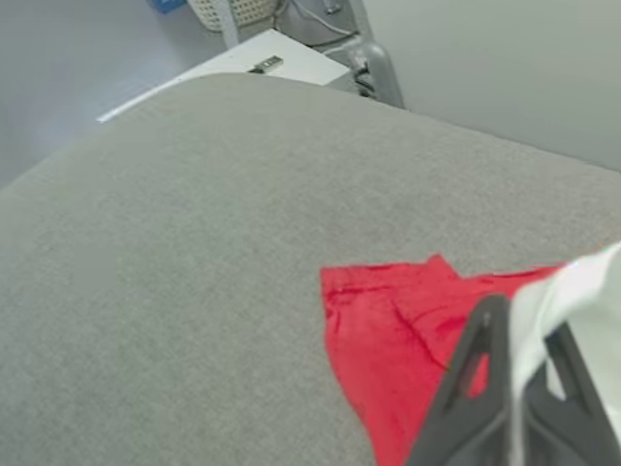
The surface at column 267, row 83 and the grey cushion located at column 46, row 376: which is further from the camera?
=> The surface at column 267, row 83 is more distant.
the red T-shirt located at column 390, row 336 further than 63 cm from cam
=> Nope.
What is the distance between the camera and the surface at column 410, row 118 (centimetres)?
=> 55.5 cm from the camera.
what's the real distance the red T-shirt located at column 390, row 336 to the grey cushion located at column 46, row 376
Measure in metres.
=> Best guess: 0.222 m.
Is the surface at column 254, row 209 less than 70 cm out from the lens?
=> Yep.
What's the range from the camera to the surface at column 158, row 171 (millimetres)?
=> I'd say 584 mm.
